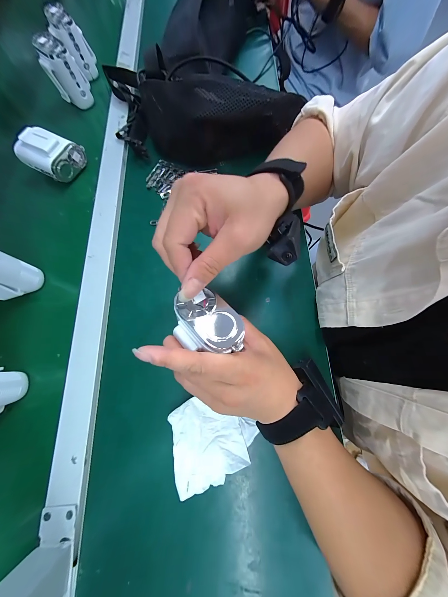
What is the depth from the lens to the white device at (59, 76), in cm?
39.7
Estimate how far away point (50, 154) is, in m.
0.324
